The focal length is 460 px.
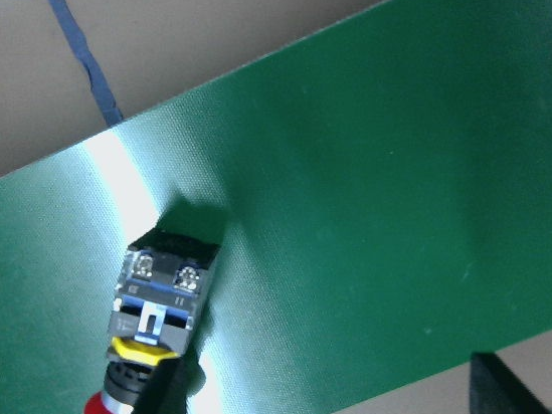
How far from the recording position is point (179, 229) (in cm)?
19.7

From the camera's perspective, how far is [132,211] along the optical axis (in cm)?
19.6

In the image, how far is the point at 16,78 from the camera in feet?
0.836

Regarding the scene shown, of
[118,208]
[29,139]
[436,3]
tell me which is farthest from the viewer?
[29,139]

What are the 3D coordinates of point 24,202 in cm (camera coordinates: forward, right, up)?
(19.7, -10.5, 0.2)

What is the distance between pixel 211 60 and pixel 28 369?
17.2 cm

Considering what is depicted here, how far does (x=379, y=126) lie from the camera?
184 millimetres

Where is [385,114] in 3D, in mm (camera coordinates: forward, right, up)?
(183, 44, 37)

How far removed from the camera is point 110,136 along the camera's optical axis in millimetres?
190

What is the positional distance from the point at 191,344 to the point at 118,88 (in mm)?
141

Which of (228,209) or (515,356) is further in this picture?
(515,356)

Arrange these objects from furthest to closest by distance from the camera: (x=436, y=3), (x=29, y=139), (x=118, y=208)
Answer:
(x=29, y=139) → (x=118, y=208) → (x=436, y=3)

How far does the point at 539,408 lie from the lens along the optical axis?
0.364 feet

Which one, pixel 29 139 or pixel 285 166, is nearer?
pixel 285 166

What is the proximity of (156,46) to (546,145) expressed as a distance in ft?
0.637

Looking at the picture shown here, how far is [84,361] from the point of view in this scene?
0.209 metres

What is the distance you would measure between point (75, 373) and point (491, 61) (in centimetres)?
21.9

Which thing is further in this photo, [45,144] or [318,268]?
[45,144]

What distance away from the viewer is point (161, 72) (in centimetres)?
25.0

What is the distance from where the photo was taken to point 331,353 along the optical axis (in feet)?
0.662

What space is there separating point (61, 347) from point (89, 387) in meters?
0.022

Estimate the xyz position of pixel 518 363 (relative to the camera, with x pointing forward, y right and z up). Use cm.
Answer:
(27.3, 14.4, -9.3)

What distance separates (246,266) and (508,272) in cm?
10.9
